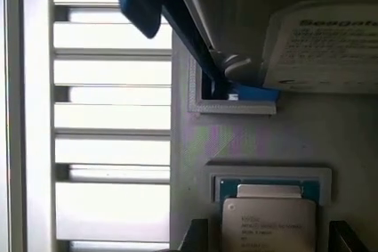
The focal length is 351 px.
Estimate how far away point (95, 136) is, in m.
0.178
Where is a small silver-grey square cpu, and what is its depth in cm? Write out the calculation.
Location: (269, 240)
Opposite edges: (220, 238), (316, 240)
Size in pixels = √((316 - 220)² + (240 - 238)²) = 96 px
Real size ≈ 4.2 cm
Distance from the camera = focal length · real size / size in pixels = 351 · 4.2 / 96 = 15.4 cm
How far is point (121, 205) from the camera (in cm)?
17.9
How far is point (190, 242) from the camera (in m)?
0.123
